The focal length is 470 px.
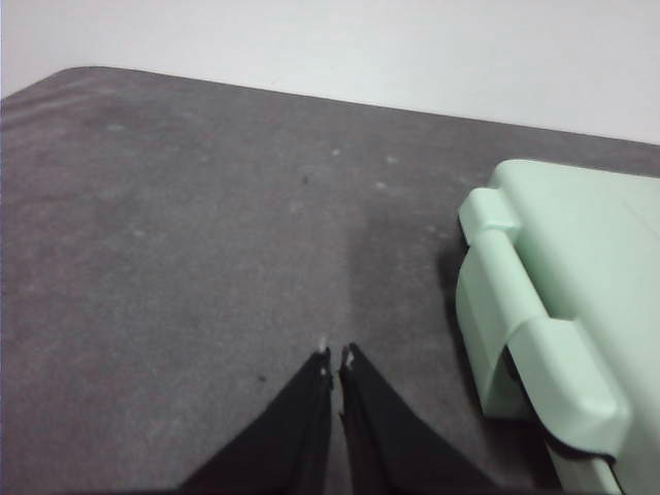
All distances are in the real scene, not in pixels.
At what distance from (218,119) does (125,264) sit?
11.57 inches

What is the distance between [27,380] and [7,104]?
0.41m

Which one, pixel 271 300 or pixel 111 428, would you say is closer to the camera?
pixel 111 428

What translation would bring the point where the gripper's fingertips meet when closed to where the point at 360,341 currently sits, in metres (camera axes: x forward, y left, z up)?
(0.163, -0.013, -0.028)

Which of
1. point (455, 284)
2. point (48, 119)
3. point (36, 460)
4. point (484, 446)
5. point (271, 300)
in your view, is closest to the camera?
point (36, 460)

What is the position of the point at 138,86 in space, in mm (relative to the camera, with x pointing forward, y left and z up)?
(620, 262, 213)

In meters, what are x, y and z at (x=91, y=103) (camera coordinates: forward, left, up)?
(0.542, 0.284, 0.166)

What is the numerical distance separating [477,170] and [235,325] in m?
0.36

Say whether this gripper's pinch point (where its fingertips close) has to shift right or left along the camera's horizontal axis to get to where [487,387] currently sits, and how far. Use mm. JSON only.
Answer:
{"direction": "right", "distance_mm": 76}

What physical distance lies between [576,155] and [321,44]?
373 mm

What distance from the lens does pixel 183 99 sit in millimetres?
599

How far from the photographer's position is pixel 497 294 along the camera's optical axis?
233mm

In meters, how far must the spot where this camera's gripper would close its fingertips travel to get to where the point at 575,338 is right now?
0.12

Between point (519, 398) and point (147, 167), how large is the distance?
14.24 inches

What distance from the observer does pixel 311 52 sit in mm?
647

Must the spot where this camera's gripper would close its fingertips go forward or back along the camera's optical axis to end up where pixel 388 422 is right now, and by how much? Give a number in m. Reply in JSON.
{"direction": "back", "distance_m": 0.041}

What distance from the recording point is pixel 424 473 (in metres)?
0.07

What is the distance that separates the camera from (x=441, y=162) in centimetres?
54.2

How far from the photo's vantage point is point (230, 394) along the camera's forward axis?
24.3 cm

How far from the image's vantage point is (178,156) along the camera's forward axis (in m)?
0.46

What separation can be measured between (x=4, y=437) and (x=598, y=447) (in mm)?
246

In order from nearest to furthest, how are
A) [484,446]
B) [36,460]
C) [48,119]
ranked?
1. [36,460]
2. [484,446]
3. [48,119]

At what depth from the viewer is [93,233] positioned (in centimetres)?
33.8

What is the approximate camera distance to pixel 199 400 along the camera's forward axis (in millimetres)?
237

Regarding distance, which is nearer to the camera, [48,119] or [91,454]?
[91,454]

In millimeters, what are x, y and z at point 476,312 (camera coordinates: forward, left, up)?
(259, -77, -36)

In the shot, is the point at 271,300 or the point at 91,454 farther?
the point at 271,300
